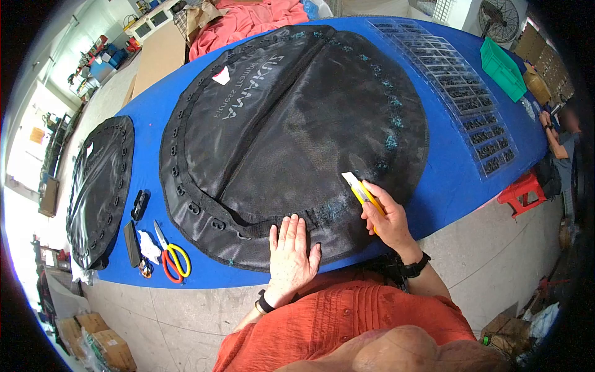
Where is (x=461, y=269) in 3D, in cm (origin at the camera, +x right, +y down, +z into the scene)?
(117.4, 61.8, 84.3)

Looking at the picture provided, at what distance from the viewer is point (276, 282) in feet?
1.20

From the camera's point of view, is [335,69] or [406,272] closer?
[406,272]

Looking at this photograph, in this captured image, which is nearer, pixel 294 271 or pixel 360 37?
pixel 294 271

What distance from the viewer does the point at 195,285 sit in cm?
40.9

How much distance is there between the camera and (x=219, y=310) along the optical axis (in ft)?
3.37

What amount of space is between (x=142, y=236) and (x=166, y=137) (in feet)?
1.19

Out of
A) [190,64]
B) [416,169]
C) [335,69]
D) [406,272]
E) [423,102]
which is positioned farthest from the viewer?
[190,64]

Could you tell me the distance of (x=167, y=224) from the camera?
0.47m

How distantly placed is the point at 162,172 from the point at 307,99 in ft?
1.73

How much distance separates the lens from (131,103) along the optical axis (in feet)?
2.35

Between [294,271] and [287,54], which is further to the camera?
[287,54]

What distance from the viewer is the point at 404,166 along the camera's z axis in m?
0.42

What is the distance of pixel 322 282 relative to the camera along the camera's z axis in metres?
0.42

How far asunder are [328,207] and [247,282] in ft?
0.88

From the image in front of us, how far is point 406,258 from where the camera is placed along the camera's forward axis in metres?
0.33

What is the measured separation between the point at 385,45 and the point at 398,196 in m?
0.63

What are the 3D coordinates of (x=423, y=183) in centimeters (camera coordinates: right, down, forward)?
(32.0, 0.5, 39.9)

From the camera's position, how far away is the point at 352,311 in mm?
242

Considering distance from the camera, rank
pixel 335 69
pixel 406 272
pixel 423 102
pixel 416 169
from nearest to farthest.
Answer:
pixel 406 272
pixel 416 169
pixel 423 102
pixel 335 69

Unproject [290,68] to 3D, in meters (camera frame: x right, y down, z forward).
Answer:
(-0.017, -0.382, 0.561)

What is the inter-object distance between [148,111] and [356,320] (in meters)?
1.05

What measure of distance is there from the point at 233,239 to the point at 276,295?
17.2 centimetres
